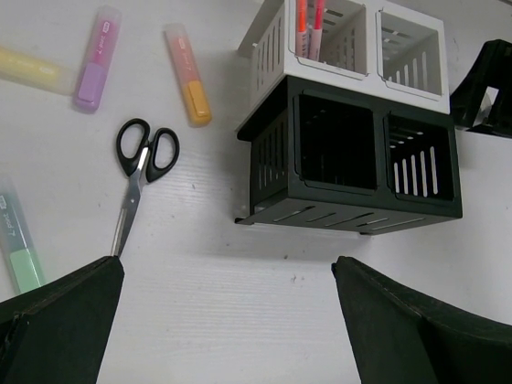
Distance-wise, which is closer to the fingertips: the orange highlighter seen at [179, 45] or the organiser seen at [347, 160]?
=> The organiser is the closer one.
State the distance between the gripper fingertips and the green highlighter seen at [0, 194].
=> I'd put it at 267 millimeters.
How far must I push the gripper forward so the fingertips line up with the scissors seen at [141, 169]?
=> Around 193 millimeters forward.
Based on this wrist cam shot, is the scissors seen at [141, 169] left of where the TCP is now? Yes or no?
=> Yes
